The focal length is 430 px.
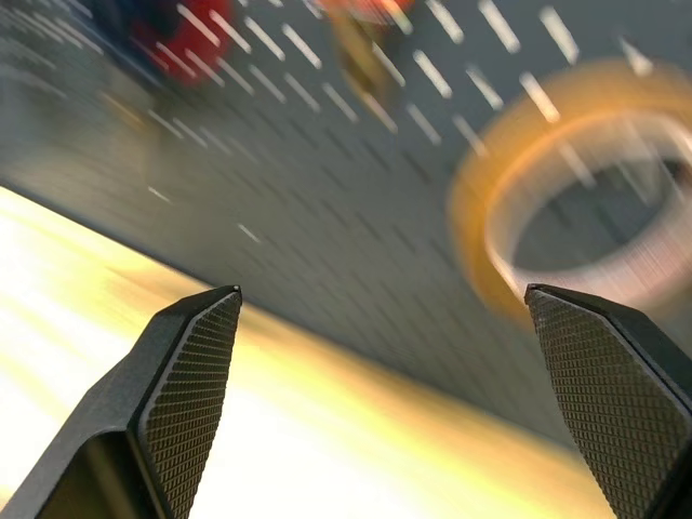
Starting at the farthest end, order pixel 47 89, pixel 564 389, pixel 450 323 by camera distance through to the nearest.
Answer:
pixel 47 89, pixel 450 323, pixel 564 389

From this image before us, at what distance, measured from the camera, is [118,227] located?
1.338ft

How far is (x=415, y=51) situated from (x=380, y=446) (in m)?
0.246

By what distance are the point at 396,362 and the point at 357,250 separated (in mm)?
107

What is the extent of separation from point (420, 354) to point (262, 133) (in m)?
0.186

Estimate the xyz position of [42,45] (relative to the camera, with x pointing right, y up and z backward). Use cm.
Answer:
(-20.8, 15.0, -29.4)

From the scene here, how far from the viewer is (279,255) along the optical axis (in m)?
0.310

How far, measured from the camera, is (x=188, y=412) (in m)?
0.072

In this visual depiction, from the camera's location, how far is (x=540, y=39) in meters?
0.151

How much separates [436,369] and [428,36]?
0.223 m

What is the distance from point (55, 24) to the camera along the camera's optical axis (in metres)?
0.273

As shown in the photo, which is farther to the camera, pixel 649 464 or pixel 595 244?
pixel 595 244

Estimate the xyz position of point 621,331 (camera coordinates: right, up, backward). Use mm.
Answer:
(48, -12, -72)

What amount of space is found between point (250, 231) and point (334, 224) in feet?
0.247

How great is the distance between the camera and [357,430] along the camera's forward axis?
0.985 feet

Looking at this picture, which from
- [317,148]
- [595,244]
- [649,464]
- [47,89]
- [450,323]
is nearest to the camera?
[649,464]

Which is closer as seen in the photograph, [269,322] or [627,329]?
[627,329]

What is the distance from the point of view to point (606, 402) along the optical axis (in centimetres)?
7.4

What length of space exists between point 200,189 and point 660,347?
0.288m

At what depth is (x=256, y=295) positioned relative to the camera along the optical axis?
0.356m

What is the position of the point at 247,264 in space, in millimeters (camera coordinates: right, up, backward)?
(-74, -3, -337)

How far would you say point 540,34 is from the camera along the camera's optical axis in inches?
5.89

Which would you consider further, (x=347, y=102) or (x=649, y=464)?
(x=347, y=102)
